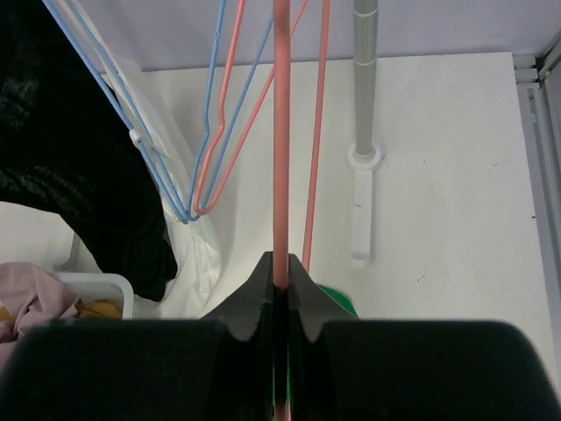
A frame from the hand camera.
Of point (339, 313) and point (19, 133), the camera is farther from point (19, 133).
Straight-line distance, point (267, 16) to point (121, 171): 14 in.
From the viewpoint of this photo, point (84, 223) is 19 in away.
In the real scene, point (19, 233) and point (19, 133) are separated by 15 in, point to point.
Between point (121, 171) and point (19, 233), the one that comes first in depth is point (121, 171).
The z-distance from the camera to point (36, 236) is 25 in.
Straight-line distance, point (339, 313) to point (36, 236): 29 in.
Seen from the camera, point (267, 16) lies at a depth of 22 in.
